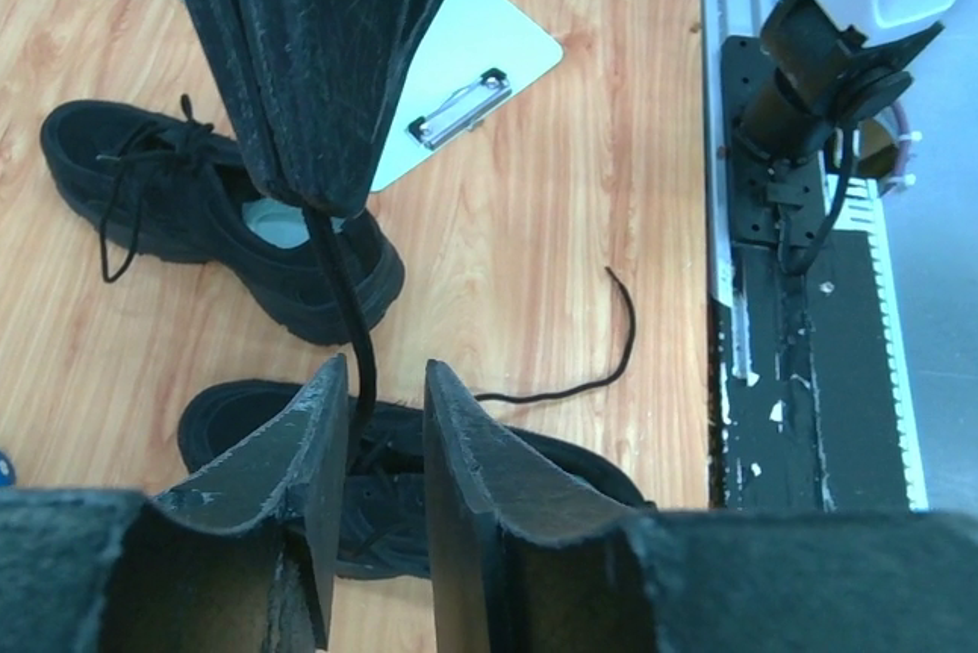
In which direction and by how much should the end effector translate sideways to align with the shoe at (x=146, y=168)? Round it.
Answer: 15 centimetres left.
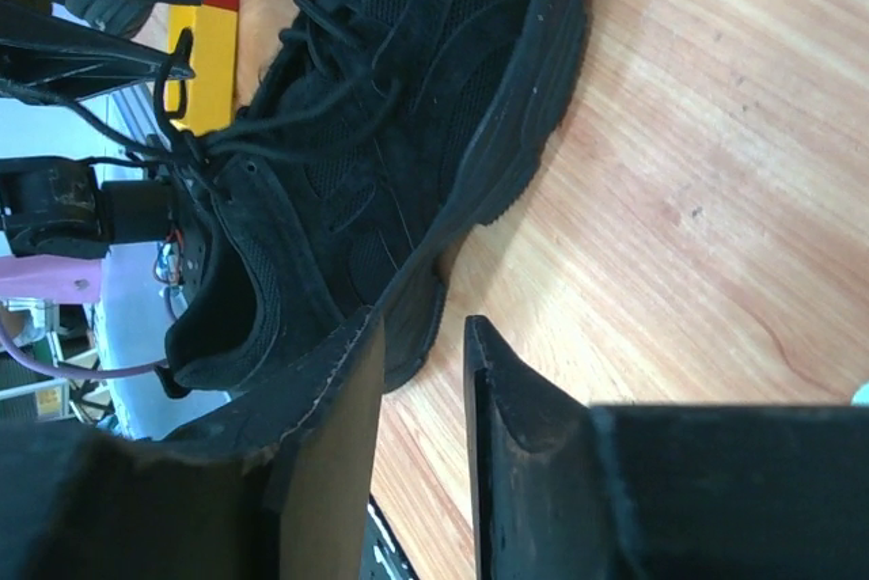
In which direction and by how much should the end effector translate sideways to align with the black shoe at (x=376, y=152)? Round it.
Answer: 2 centimetres left.
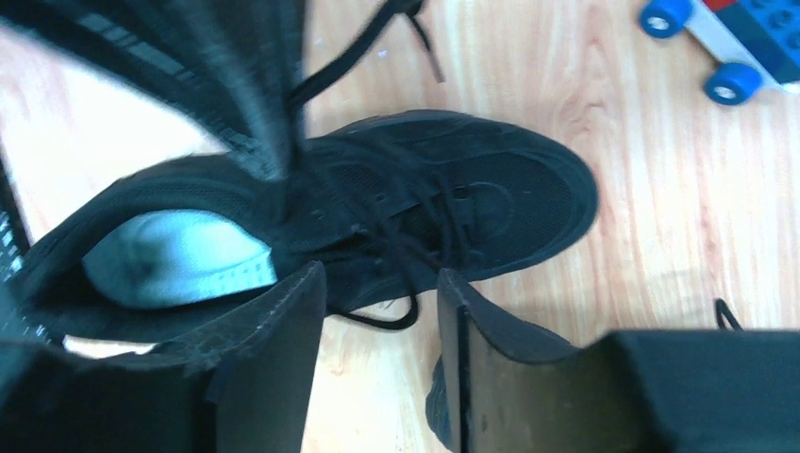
In which direction and by how much should the end effector translate sideways to align with the insole at (x=178, y=257)? Round it.
Answer: 11 centimetres left.
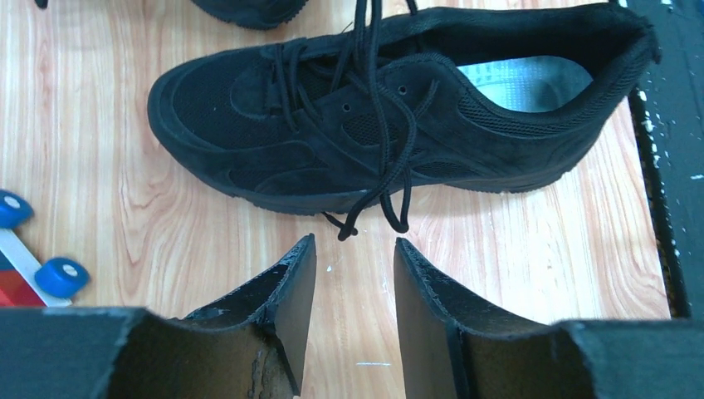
In which direction and by how much should the end effector translate sideways to align with the insole at (x=534, y=83)? Round it.
Answer: 11 centimetres right.
